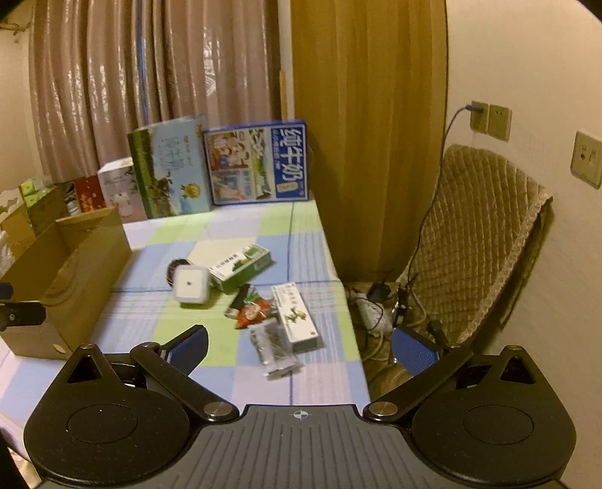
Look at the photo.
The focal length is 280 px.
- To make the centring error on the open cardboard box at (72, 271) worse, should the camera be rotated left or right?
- right
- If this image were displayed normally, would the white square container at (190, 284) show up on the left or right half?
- left
